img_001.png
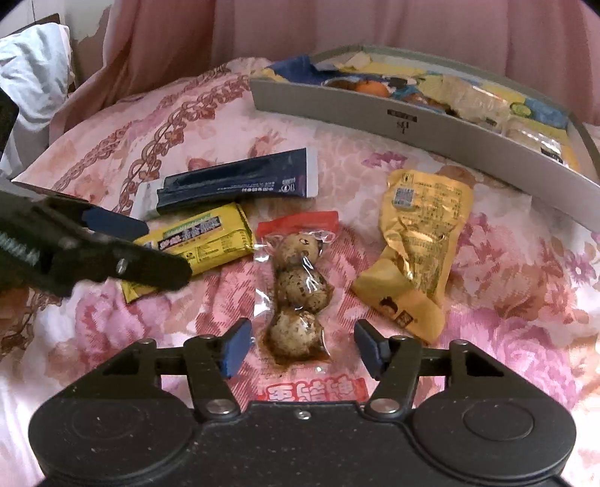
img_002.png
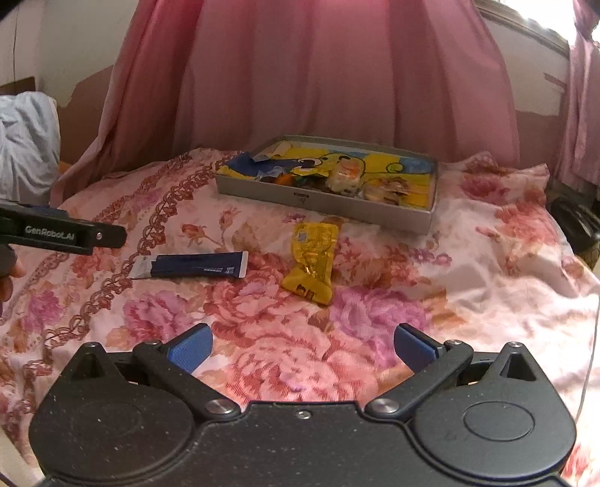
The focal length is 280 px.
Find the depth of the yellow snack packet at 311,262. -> 0.353 metres
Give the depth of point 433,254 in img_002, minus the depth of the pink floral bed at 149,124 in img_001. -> 0.081 metres
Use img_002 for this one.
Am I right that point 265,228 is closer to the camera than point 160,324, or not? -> no
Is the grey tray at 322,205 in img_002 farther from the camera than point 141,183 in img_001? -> yes
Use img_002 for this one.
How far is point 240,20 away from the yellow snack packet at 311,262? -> 0.623 metres
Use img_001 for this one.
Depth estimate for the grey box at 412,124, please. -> 0.177 metres
